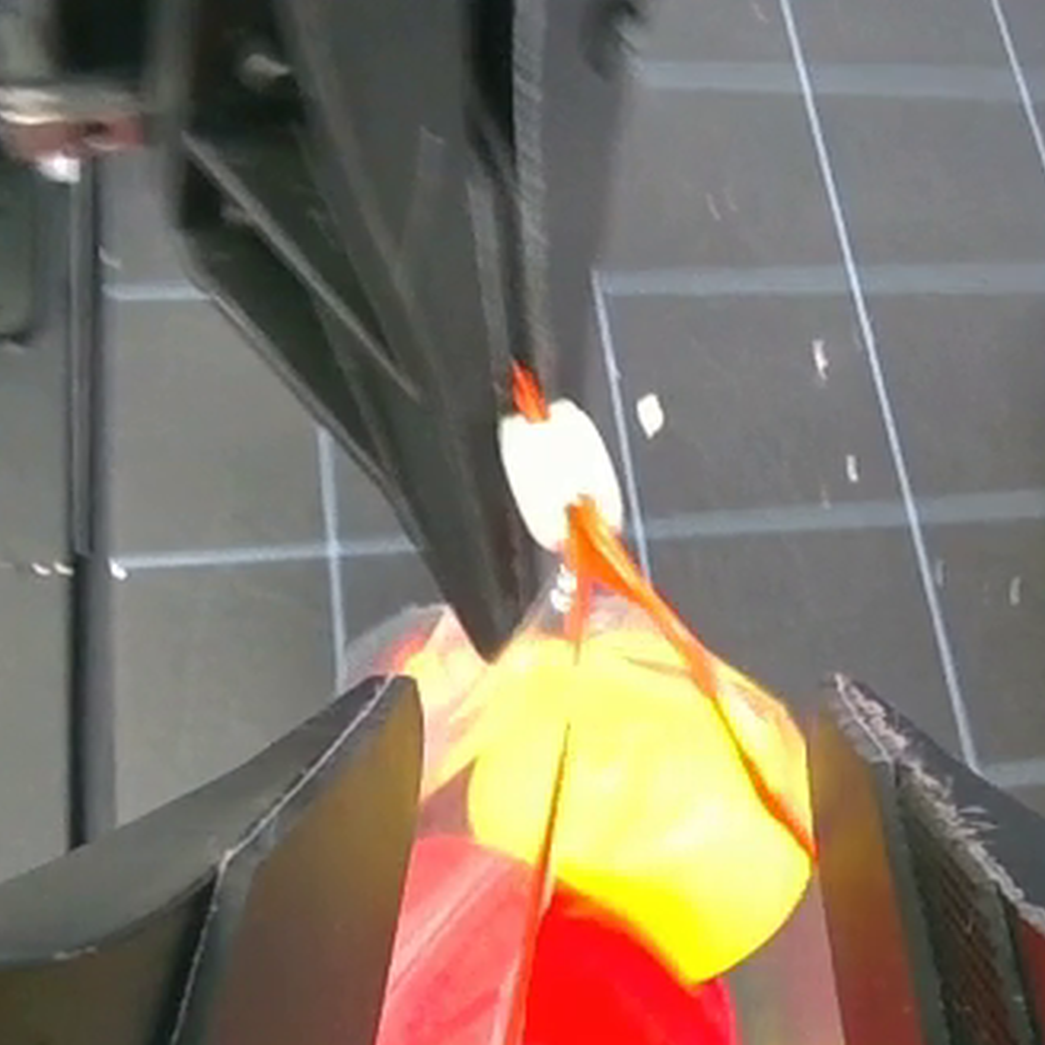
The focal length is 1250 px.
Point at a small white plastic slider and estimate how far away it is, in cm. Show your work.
Pixel: (552, 460)
Opposite edges: (511, 493), (610, 456)
Size in pixels = √((610 − 511)² + (493 − 456)²) = 106 px
Real size ≈ 1.3 cm
Distance from the camera = focal length × real size / size in pixels = 1250 × 1.3 / 106 = 15.3 cm
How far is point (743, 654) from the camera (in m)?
0.445
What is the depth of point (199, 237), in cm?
17.7
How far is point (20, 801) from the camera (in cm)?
37.8
